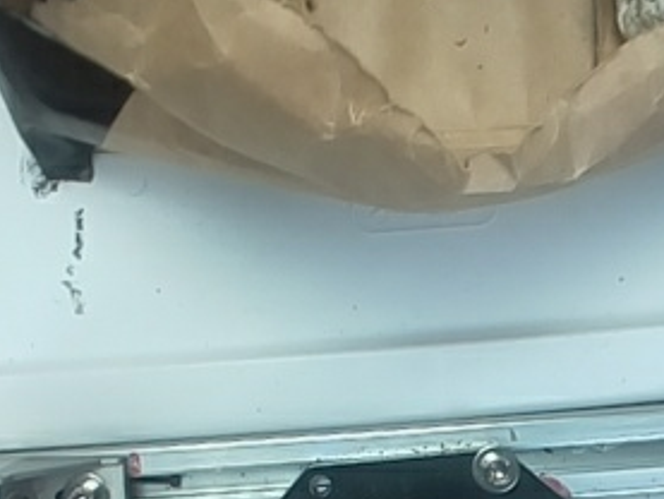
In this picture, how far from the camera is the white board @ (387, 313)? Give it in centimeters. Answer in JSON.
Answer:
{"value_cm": 25.5}
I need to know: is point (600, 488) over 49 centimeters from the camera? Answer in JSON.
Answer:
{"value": false}
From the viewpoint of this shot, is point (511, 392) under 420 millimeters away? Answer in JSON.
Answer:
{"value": true}
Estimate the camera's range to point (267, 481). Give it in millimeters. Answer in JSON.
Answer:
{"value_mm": 244}
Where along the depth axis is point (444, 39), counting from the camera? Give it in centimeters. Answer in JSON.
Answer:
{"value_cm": 27.8}
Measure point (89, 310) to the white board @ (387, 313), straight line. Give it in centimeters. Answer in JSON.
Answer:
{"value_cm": 9.6}
